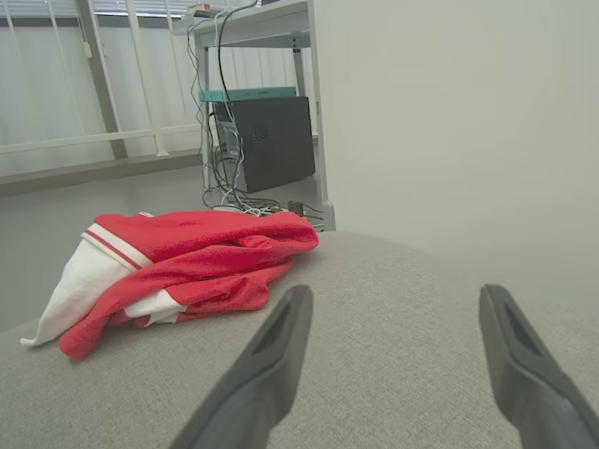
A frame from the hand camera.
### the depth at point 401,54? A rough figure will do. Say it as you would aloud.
Eight hundred sixty millimetres

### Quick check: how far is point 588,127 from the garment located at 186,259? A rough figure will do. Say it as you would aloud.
Five hundred ninety-four millimetres

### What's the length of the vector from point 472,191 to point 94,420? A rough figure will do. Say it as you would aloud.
Seven hundred six millimetres

